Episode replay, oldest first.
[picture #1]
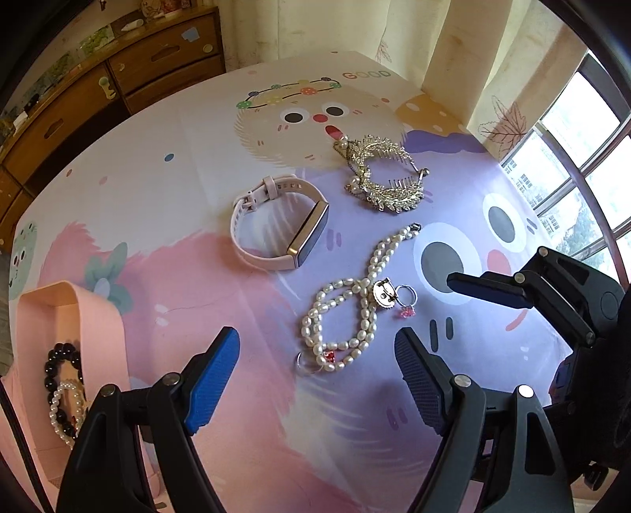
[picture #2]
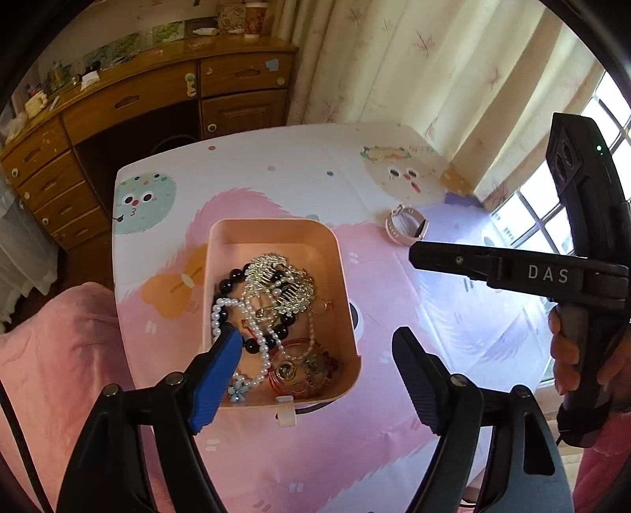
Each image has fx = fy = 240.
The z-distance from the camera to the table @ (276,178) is 33.2 cm.
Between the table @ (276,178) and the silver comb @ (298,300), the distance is 19.0 cm.
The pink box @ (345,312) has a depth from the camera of 22.0 cm.
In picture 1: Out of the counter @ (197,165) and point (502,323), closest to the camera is point (502,323).
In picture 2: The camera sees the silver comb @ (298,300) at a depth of 24.2 cm.
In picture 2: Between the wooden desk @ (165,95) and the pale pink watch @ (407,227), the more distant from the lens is the wooden desk.
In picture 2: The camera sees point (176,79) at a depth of 49.5 cm.
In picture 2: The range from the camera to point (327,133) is 41.8 cm.
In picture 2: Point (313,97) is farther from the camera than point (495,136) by 34.6 cm.
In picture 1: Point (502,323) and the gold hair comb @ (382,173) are 16.5 cm apart.
